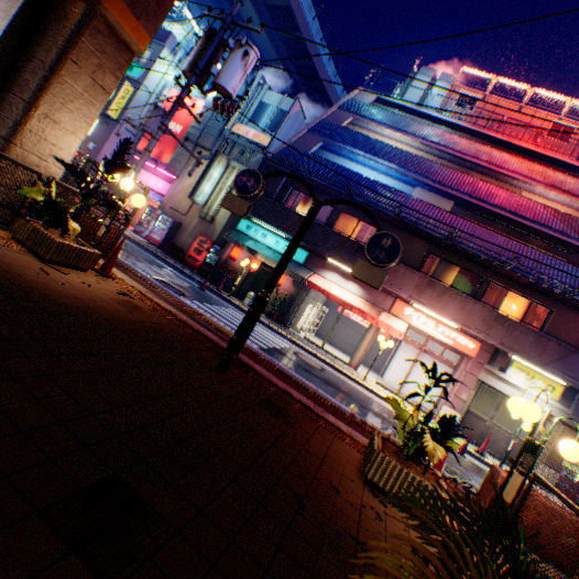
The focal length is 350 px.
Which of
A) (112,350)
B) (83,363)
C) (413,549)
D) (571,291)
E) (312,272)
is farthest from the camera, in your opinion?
(312,272)

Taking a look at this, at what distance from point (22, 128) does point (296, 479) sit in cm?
763

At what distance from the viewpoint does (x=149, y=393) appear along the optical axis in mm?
3765

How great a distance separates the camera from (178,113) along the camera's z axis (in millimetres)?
23710

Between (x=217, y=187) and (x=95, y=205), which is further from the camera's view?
(x=217, y=187)

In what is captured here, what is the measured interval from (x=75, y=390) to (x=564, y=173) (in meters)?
27.4

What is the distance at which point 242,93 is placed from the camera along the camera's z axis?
22.4m

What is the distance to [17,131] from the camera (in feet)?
21.2

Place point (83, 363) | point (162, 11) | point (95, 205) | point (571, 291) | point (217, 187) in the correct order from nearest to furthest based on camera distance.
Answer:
1. point (83, 363)
2. point (95, 205)
3. point (162, 11)
4. point (571, 291)
5. point (217, 187)

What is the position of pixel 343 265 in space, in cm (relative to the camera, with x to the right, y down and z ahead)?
(265, -117, 1707)

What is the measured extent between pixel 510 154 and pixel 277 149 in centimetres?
1529

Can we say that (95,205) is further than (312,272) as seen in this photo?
No

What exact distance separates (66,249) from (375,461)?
5.97 meters

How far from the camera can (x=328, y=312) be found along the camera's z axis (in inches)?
941

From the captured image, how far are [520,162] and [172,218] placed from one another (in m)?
20.9

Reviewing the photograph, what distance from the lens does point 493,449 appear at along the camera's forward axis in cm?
1515

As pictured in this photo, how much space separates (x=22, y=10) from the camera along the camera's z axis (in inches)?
244

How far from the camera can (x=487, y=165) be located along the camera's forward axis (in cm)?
1966

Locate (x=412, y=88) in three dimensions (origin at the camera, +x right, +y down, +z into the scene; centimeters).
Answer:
(859, -1407, 2391)

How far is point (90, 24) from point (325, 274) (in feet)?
44.1

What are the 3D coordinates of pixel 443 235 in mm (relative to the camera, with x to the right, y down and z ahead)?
(6988, -2495, 15881)

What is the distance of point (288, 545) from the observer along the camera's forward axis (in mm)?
2777

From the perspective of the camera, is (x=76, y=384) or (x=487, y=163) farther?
(x=487, y=163)
